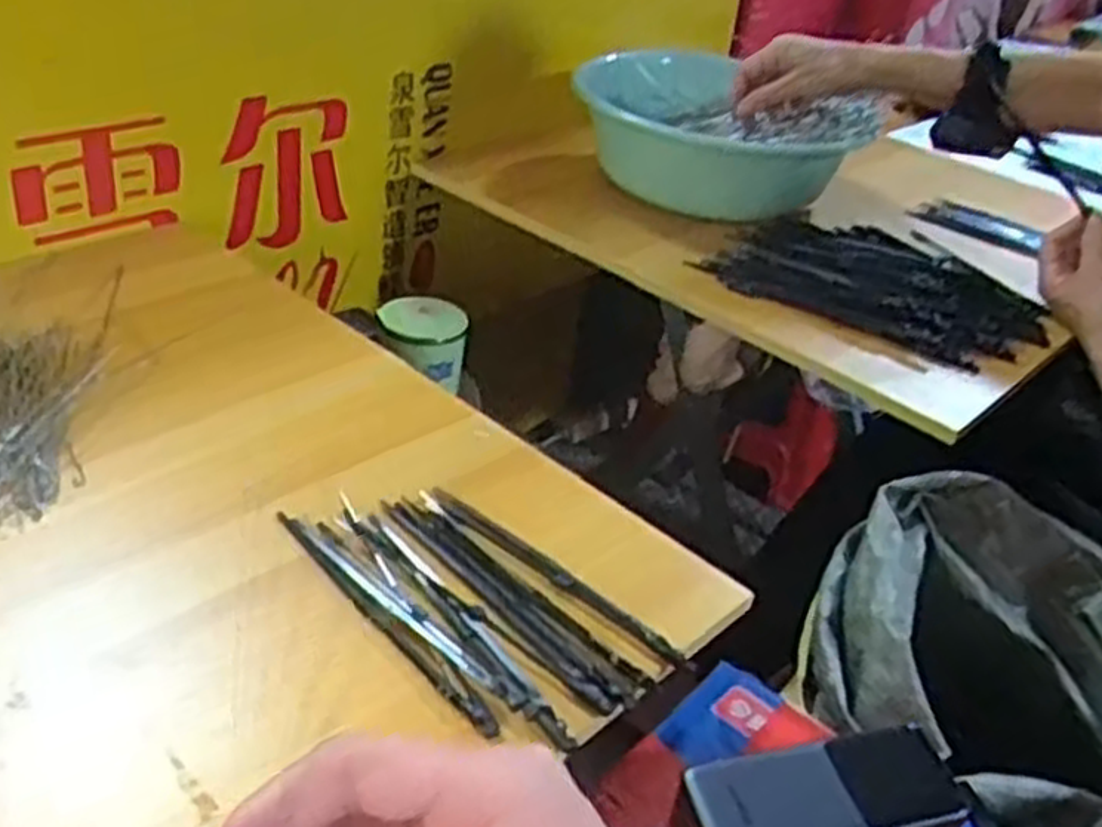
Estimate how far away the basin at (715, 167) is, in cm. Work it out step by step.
Edges: (570, 81), (831, 181)
Physical size: about 28.5 cm
Size in pixels = sqrt((831 - 570)^2 + (181 - 81)^2) = 280 px
Focal length: about 1060 px
Distance from the camera = focal length * physical size / size in pixels = 1060 * 28.5 / 280 = 107.9 cm
